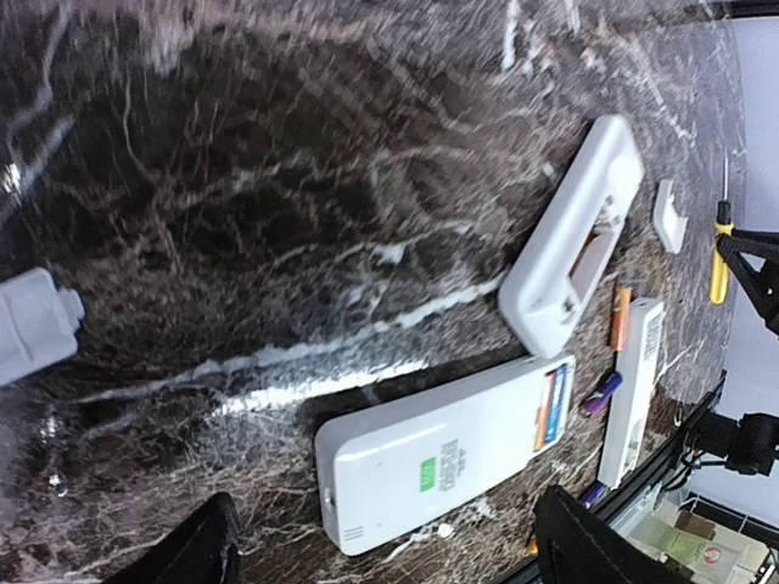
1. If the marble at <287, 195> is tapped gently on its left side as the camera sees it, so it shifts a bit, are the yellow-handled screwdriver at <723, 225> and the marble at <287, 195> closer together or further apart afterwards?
Closer together
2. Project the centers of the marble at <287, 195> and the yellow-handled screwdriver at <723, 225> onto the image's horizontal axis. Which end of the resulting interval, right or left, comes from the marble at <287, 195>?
Left
